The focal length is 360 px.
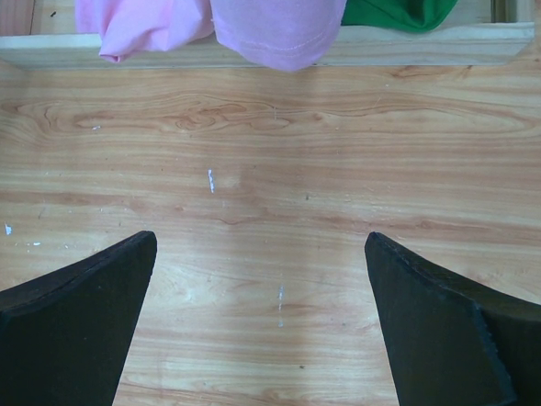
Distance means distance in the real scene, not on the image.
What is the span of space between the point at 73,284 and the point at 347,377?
0.338 metres

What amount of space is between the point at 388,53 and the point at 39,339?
14.95 inches

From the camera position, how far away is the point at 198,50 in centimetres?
37.6

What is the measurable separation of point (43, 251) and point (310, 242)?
31.0 centimetres

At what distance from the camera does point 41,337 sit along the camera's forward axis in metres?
0.079

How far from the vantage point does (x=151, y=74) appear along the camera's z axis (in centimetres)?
42.0

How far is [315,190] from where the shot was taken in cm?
38.4

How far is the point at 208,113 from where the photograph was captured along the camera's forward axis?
407mm

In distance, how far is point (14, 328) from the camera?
0.071 meters

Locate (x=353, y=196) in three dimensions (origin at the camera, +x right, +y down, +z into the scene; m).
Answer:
(0.088, -0.007, 0.379)

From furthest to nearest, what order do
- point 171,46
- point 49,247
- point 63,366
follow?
point 49,247, point 171,46, point 63,366

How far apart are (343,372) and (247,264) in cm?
14.7

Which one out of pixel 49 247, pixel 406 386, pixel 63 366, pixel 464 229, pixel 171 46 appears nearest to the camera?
pixel 63 366

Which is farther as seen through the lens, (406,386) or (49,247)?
(49,247)

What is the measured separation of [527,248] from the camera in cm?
35.2

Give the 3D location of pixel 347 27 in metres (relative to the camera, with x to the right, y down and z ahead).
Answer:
(0.075, -0.171, 0.341)

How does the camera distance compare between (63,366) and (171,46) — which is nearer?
(63,366)

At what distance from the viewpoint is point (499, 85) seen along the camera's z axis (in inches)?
14.52

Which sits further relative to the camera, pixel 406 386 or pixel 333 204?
pixel 333 204

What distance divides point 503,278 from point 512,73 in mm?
214

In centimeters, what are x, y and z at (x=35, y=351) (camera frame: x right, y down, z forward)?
(-5.1, 3.2, 7.7)

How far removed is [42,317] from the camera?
0.260 feet

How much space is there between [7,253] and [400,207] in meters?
0.452
